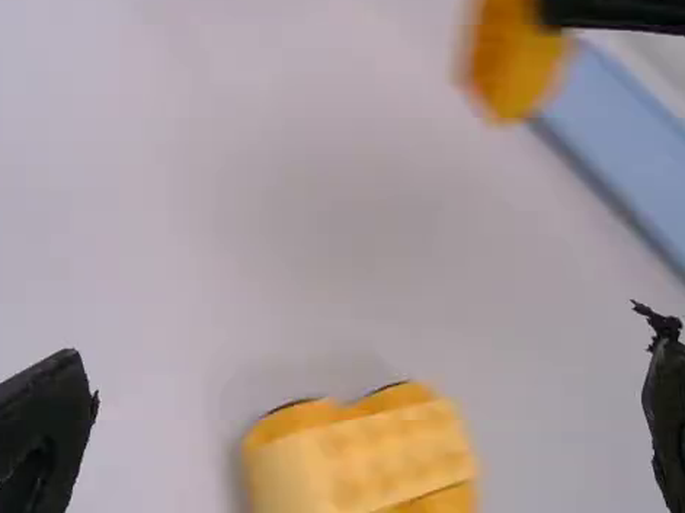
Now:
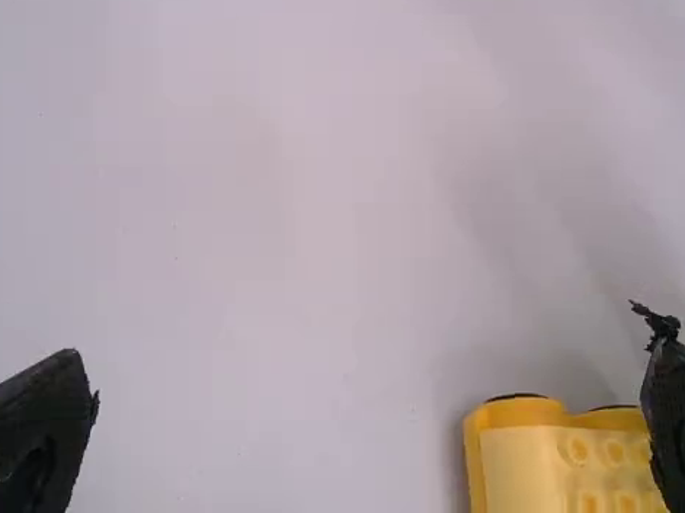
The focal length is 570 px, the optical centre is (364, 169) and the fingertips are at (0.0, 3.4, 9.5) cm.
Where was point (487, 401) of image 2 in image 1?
[265, 416]
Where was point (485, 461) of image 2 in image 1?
[265, 473]
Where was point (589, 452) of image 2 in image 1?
[360, 440]
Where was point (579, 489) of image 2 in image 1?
[352, 477]
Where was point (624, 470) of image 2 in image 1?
[394, 446]
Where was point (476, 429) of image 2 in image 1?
[255, 446]
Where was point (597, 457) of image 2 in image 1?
[366, 442]
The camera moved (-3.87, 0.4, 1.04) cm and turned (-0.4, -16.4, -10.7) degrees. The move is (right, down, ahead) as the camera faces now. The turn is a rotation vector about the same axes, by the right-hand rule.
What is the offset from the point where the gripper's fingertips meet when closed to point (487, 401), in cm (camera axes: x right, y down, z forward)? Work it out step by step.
In image 1: (265, 416)
Lens distortion: small
Without the rotation = (265, 416) rotated by (0.4, 16.4, 10.7) degrees = (386, 400)
Disparity in x = 386 - 487 = -101 px
Pixels from centre = 386 - 364 = 22 px
Depth = (focal length * move right - pixels from centre * move ahead) / disparity = (570 * (-3.87) - 22 * 1.04) / (-101) = (-2205.9 - 22.88) / (-101) = -2228.78 / (-101) = 22.1 cm
Right of the camera = (x - centre x) * depth / focal length = (487 - 364) * 22.1 / 570 = 4.8 cm
Down from the camera = (y - centre y) * depth / focal length = (401 - 169) * 22.1 / 570 = 9.0 cm
From the fingertips = (right, down, depth) - fingertips = (4.8, 9.0, 22.1) - (0.0, 3.4, 9.5) = (4.8, 5.6, 12.6) cm
Between the fingers? no
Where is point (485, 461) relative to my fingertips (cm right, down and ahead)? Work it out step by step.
In image 1: (265, 473)
Lens distortion: small
Without the rotation = (265, 473) rotated by (0.4, 16.4, 10.7) degrees = (375, 453)
Disparity in x = 375 - 485 = -110 px
Pixels from centre = 375 - 364 = 11 px
Depth = (focal length * move right - pixels from centre * move ahead) / disparity = (570 * (-3.87) - 11 * 1.04) / (-110) = (-2205.9 - 11.44) / (-110) = -2217.34 / (-110) = 20.2 cm
Right of the camera = (x - centre x) * depth / focal length = (485 - 364) * 20.2 / 570 = 4.3 cm
Down from the camera = (y - centre y) * depth / focal length = (461 - 169) * 20.2 / 570 = 10.3 cm
From the fingertips = (right, down, depth) - fingertips = (4.3, 10.3, 20.2) - (0.0, 3.4, 9.5) = (4.3, 6.9, 10.7) cm
Between the fingers? no
